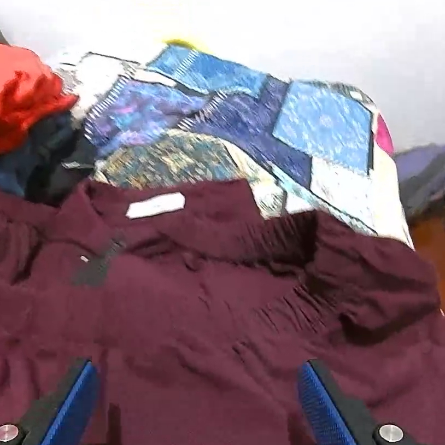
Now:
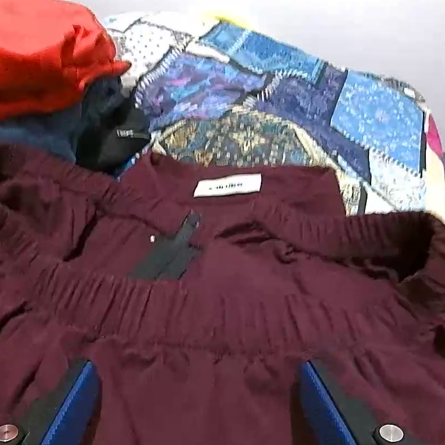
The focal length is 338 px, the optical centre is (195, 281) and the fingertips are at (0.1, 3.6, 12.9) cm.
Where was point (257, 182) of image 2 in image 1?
[180, 199]
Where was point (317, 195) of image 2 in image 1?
[231, 206]
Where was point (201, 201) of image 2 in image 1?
[132, 222]
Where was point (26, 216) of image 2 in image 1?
out of view
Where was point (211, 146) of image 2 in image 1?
[143, 170]
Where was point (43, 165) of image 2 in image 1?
out of view
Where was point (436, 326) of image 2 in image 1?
[339, 316]
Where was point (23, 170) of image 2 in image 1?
out of view
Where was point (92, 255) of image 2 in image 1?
[38, 276]
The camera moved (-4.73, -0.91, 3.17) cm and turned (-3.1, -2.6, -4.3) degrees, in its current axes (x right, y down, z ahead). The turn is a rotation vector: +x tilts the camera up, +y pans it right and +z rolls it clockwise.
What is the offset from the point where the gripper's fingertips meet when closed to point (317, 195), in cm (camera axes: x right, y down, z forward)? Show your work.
Match in image 1: (231, 206)
Lens distortion: too large to triangulate
Estimated depth ≈ 24.7 cm
Right of the camera ≈ 9.6 cm
Down from the camera ≈ -6.7 cm
Offset = (right, down, depth) - fingertips = (9.6, -6.7, 24.7) - (0.1, 3.6, 12.9) = (9.5, -10.3, 11.8) cm
Between the fingers? no
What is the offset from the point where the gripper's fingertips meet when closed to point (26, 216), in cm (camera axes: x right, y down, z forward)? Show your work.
Match in image 1: out of view, so can't triangulate
Estimated depth ≈ 23.7 cm
Right of the camera ≈ -13.2 cm
Down from the camera ≈ -5.1 cm
Offset = (right, down, depth) - fingertips = (-13.2, -5.1, 23.7) - (0.1, 3.6, 12.9) = (-13.3, -8.7, 10.8) cm
Between the fingers? no
